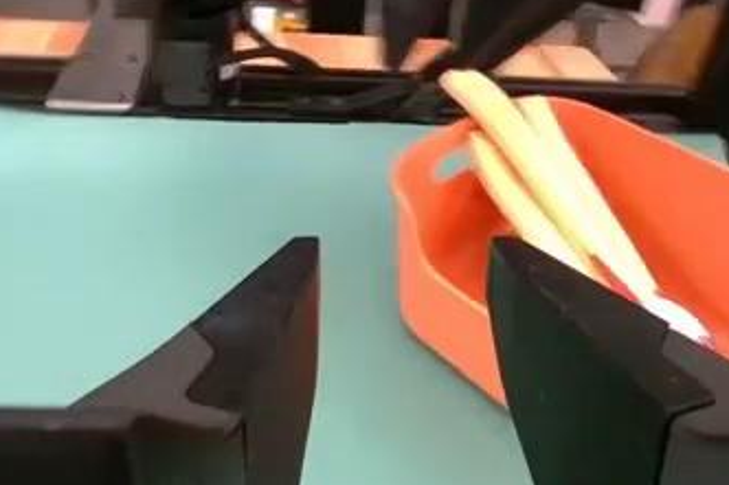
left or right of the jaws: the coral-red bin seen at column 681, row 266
Right.
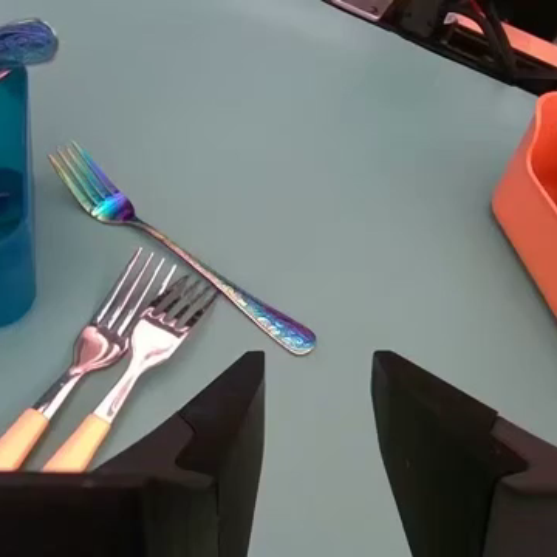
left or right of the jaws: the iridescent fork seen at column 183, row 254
Left.
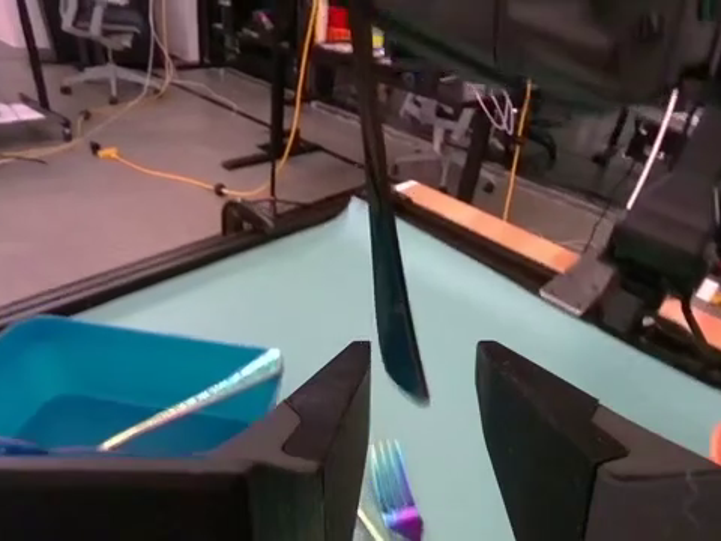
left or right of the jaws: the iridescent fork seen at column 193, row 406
Left.
